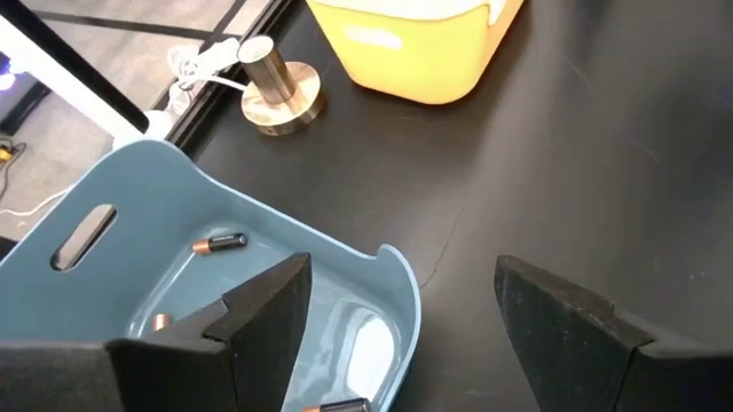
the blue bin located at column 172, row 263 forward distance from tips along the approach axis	23.9 centimeters
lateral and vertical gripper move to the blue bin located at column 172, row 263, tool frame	left by 21.3 centimeters, down by 12.5 centimeters
